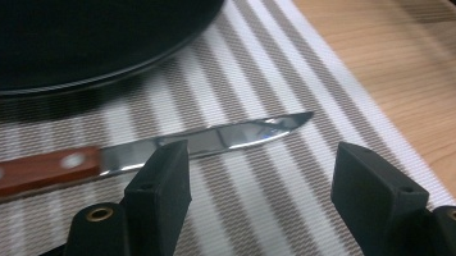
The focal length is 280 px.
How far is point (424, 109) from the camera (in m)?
0.176
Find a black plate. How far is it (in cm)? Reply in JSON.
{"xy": [48, 46], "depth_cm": 13.8}
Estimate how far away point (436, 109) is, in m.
0.178
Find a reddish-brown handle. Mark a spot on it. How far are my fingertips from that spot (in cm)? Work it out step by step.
Where the fingertips would meet: pixel (260, 172), depth: about 11.4 cm
Reddish-brown handle: pixel (1, 179), depth: about 9.9 cm
Ahead = object depth - fingertip depth = 9.9 - 11.4 = -1.5 cm
Right of the fingertips: about -9.4 cm
Down from the fingertips: about 0.2 cm
Distance = sqrt(ahead^2 + right^2 + down^2) = sqrt((-1.5)^2 + (-9.4)^2 + 0.2^2) = 9.5 cm
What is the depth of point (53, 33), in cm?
14.4
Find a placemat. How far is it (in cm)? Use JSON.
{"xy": [268, 254], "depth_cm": 11.2}
